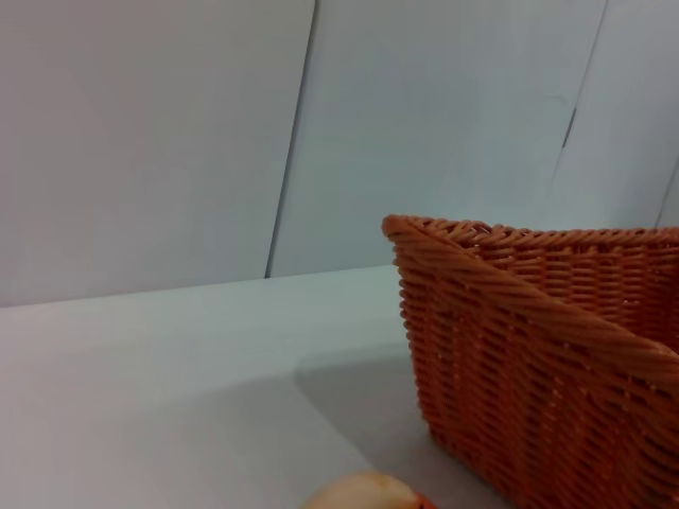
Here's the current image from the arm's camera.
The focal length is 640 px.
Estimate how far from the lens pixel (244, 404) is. 36.2 centimetres
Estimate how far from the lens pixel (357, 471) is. 32.8 centimetres
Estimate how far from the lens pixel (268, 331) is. 45.4 centimetres
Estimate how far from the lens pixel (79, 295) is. 43.8 centimetres
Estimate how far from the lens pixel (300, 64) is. 46.8 centimetres
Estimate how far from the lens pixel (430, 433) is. 36.6 centimetres
